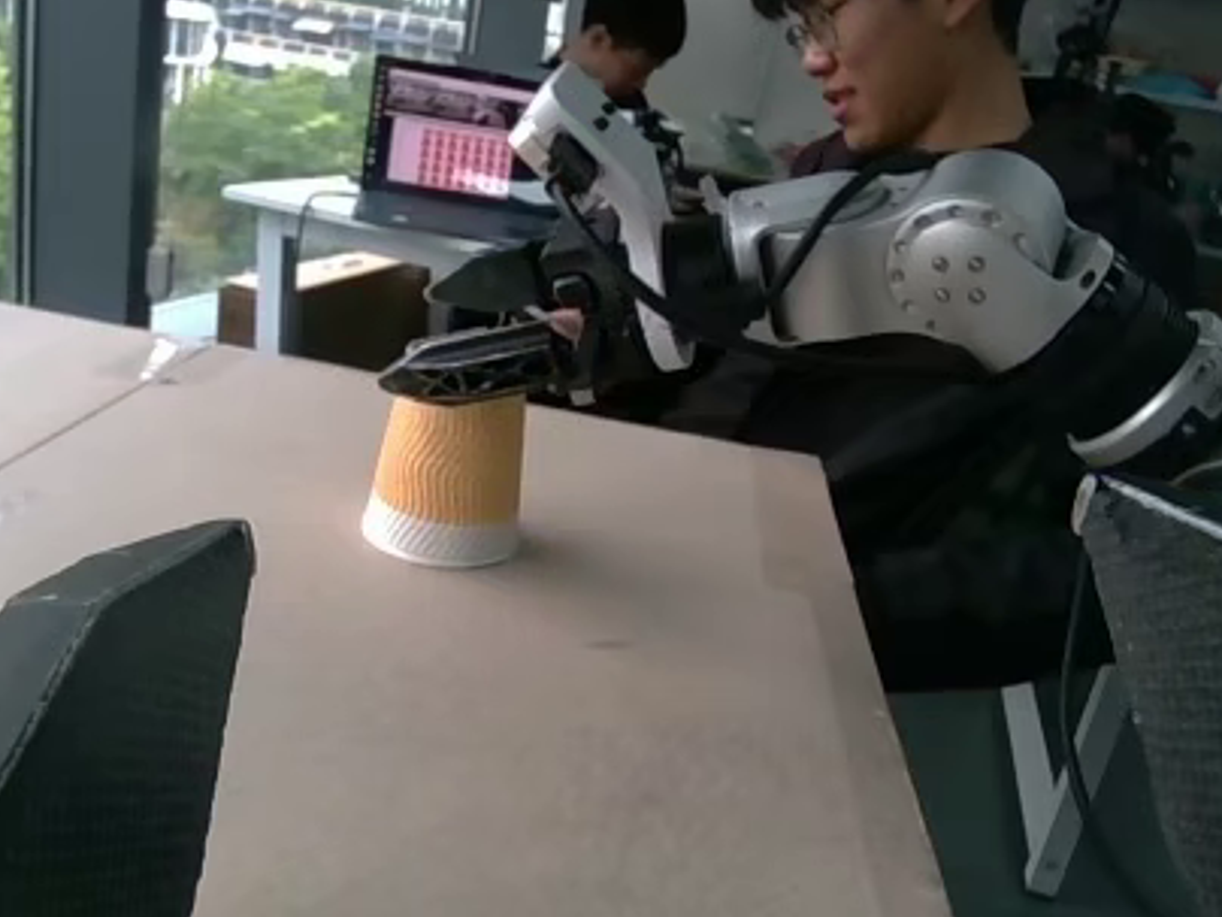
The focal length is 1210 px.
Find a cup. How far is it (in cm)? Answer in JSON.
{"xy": [446, 497], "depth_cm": 47.4}
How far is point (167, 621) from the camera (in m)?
0.083
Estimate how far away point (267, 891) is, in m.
0.300
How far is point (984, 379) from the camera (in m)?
0.434
